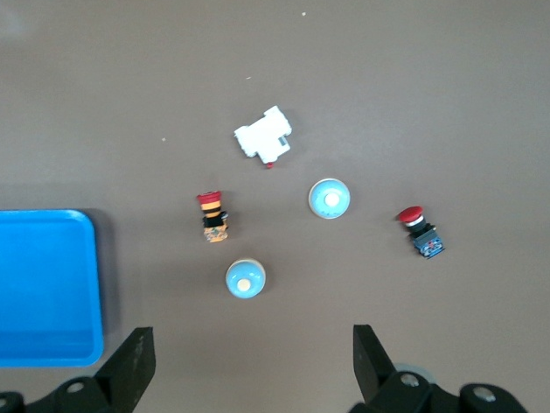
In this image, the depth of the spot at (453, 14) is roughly five hundred ten millimetres.
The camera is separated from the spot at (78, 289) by five hundred seventy-five millimetres.
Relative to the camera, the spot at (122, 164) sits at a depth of five hundred fifty-two millimetres.
